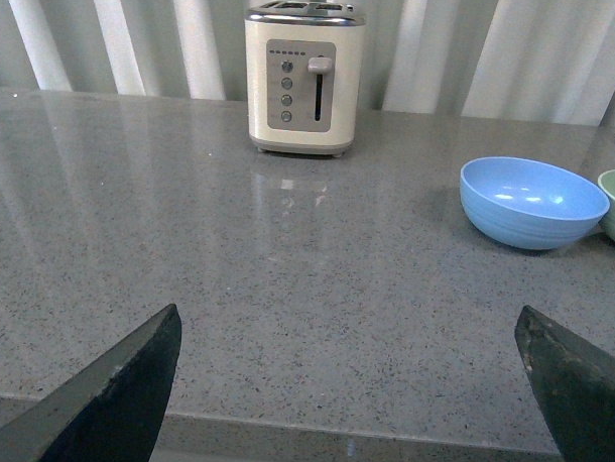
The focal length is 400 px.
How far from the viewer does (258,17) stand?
0.478m

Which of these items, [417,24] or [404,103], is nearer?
[417,24]

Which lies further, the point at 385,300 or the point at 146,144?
the point at 146,144

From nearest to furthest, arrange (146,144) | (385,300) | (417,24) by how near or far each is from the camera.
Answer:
(385,300), (146,144), (417,24)

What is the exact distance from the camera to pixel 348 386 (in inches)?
10.01

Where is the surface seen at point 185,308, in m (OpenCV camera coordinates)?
(-0.095, 0.060, 0.311)

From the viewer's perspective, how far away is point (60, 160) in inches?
21.89

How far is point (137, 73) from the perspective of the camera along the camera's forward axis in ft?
2.670

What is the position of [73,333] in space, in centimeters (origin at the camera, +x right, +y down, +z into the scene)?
(-16.8, 7.3, 28.5)

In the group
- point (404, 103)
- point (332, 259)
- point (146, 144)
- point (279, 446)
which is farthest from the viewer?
point (404, 103)

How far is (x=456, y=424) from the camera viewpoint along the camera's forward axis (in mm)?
234

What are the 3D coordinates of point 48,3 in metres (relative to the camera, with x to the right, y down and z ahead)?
(-0.501, -0.440, 0.776)

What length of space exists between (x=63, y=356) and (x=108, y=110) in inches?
24.81

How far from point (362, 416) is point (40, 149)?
59.6cm

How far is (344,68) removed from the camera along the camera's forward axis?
1.621 feet

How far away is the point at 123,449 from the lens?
2.94 inches

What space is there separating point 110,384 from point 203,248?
318mm

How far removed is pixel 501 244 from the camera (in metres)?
0.401

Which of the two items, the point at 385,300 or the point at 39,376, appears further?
the point at 385,300

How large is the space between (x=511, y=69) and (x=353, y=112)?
0.400 m

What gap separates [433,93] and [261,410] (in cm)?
71.0

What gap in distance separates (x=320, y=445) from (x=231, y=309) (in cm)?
12.2

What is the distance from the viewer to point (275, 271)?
354 mm
